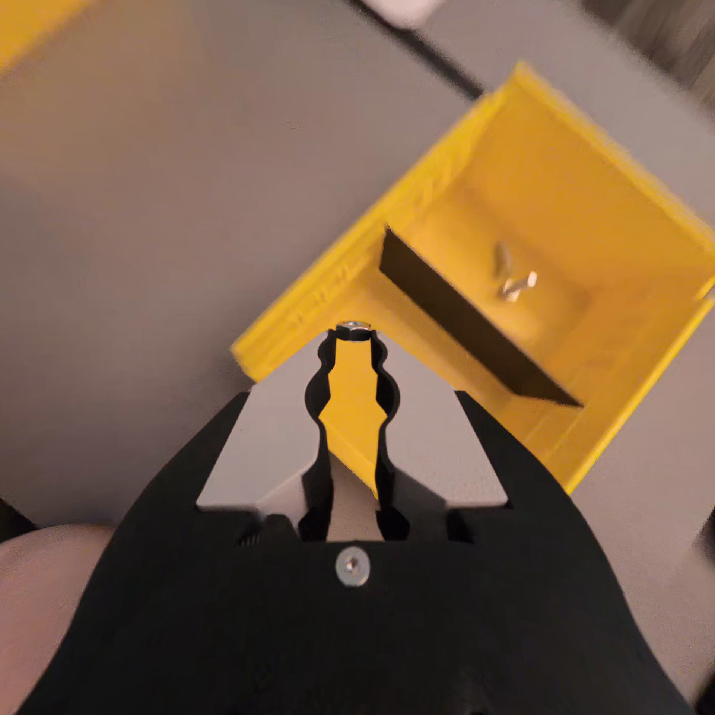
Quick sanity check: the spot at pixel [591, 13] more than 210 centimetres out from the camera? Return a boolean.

false

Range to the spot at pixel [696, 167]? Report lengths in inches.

13.2 inches

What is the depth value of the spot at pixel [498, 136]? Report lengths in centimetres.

25.2 centimetres

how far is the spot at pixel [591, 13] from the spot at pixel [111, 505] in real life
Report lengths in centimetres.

212.4 centimetres

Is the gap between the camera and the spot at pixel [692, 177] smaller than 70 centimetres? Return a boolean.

true

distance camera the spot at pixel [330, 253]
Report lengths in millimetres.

189 millimetres

